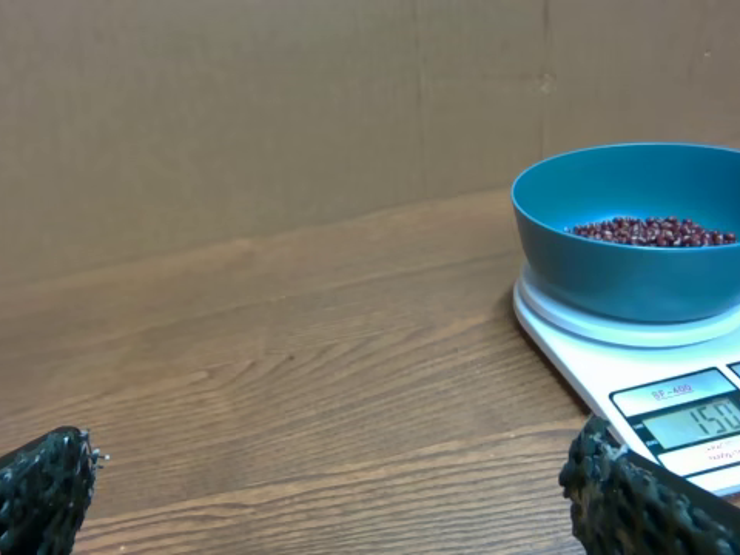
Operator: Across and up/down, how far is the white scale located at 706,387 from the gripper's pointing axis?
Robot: 20.7 centimeters to the right, 10.4 centimeters down
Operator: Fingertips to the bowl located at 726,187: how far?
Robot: 38.2 centimeters
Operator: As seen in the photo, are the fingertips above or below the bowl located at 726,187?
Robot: below
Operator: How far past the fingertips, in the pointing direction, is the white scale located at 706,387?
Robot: 15.2 centimeters
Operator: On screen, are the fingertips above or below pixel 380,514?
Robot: above
